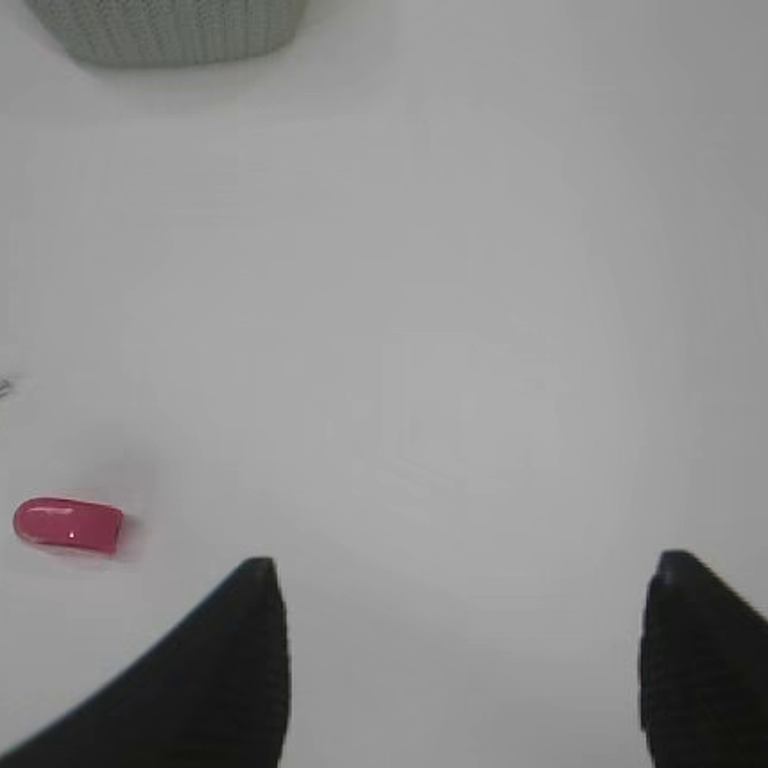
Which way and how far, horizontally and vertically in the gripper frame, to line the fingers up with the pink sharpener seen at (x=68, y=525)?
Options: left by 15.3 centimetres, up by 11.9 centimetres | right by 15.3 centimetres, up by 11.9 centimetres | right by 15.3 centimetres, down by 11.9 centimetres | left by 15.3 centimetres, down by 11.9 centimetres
left by 15.3 centimetres, down by 11.9 centimetres
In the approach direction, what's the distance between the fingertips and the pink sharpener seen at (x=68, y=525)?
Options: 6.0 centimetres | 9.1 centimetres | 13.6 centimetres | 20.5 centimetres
20.5 centimetres
